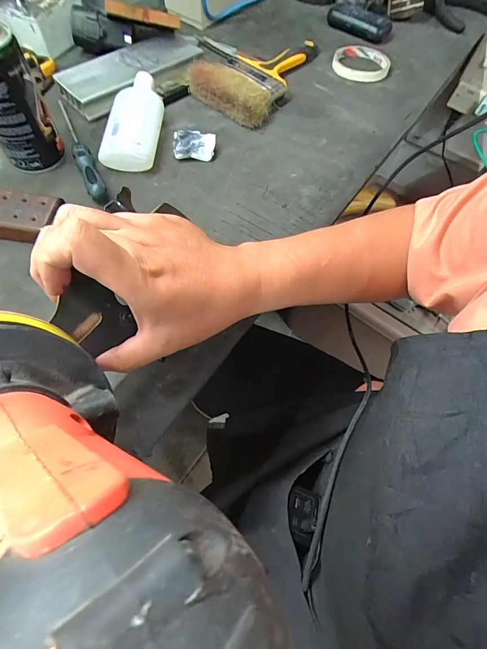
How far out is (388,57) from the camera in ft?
1.754

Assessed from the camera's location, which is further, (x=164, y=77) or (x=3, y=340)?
(x=164, y=77)

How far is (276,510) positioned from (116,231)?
0.991 feet

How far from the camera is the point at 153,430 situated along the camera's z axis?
0.928ft

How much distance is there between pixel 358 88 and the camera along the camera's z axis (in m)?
0.514

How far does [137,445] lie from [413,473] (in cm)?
20.1

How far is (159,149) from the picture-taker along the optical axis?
0.430 meters

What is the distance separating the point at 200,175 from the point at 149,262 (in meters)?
0.239

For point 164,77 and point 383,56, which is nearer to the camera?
point 164,77

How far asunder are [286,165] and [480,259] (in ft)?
0.818

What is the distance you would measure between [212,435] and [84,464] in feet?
1.497

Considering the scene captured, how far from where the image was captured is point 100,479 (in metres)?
0.072

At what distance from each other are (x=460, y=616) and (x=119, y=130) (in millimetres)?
496

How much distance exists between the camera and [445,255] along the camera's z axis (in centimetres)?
31.5

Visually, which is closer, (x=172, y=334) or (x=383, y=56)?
(x=172, y=334)

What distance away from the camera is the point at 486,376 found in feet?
0.642

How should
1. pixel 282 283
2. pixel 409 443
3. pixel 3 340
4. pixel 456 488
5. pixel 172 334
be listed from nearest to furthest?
pixel 3 340, pixel 456 488, pixel 409 443, pixel 172 334, pixel 282 283

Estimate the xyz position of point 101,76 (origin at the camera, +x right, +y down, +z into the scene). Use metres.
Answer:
(-0.192, -0.336, 0.458)

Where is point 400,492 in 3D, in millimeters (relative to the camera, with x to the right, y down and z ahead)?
(93, 99, 200)

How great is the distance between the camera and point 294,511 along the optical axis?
0.346 m

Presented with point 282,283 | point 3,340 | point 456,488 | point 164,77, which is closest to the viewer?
point 3,340

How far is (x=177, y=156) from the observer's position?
0.421 m

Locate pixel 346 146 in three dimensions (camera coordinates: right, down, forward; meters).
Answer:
(0.137, -0.238, 0.451)
